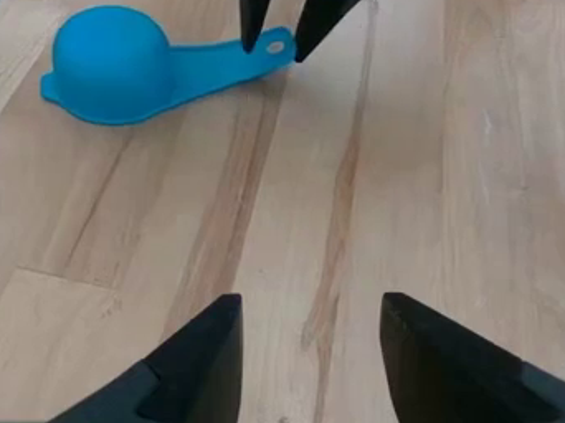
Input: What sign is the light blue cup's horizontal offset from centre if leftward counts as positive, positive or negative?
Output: Positive.
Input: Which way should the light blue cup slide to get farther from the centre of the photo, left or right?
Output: Left.
